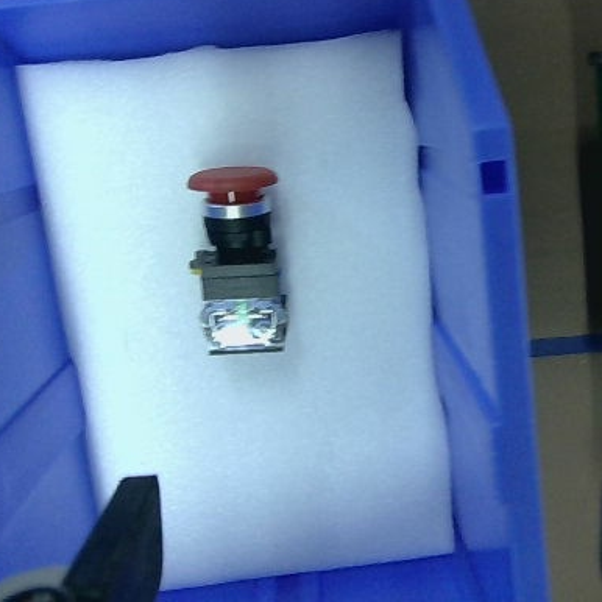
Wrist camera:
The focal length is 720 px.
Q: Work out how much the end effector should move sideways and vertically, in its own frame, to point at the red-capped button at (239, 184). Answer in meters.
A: 0.051 meters to the left / 0.061 meters up.
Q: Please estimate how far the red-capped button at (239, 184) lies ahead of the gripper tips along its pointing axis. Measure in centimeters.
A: 13.9 centimeters.
